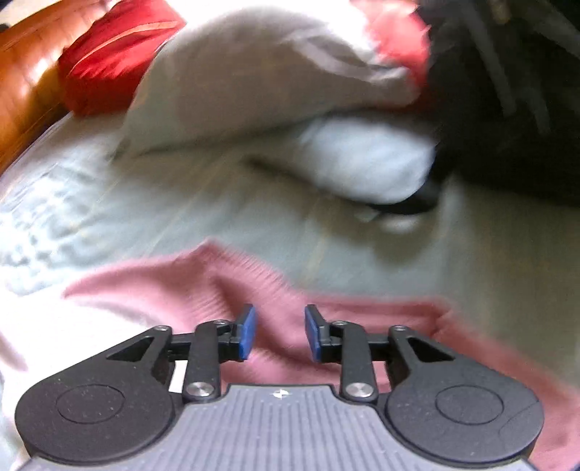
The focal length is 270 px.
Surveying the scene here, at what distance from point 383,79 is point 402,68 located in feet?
0.12

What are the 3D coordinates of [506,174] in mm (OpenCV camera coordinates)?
(219, -73, 189)

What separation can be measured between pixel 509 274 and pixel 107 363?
272 mm

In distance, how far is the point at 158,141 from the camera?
0.34 m

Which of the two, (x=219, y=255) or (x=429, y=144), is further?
(x=429, y=144)

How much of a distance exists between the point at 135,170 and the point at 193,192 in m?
0.12

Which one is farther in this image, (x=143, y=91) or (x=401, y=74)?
(x=143, y=91)

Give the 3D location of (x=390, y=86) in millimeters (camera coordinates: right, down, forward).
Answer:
(115, -174, 235)

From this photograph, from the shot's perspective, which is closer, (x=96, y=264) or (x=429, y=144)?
(x=96, y=264)

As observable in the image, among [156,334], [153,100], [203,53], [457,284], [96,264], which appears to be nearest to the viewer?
[156,334]

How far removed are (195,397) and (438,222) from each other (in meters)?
0.23

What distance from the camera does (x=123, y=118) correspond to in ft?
1.46

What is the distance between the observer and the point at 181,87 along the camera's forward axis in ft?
0.98

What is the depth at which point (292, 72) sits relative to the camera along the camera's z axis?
0.834 feet

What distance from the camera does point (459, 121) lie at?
193mm

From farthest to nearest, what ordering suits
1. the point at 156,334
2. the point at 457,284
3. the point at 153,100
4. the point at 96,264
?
1. the point at 153,100
2. the point at 96,264
3. the point at 457,284
4. the point at 156,334

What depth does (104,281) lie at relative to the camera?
0.670ft

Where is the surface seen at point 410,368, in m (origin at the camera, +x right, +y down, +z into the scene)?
(0.036, 0.033, 0.064)

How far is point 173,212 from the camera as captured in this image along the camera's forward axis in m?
0.26

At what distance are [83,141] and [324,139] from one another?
0.51 m

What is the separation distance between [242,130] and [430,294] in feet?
0.93

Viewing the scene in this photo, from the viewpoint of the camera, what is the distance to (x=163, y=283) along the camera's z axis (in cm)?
20.0

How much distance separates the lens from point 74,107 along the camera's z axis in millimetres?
536
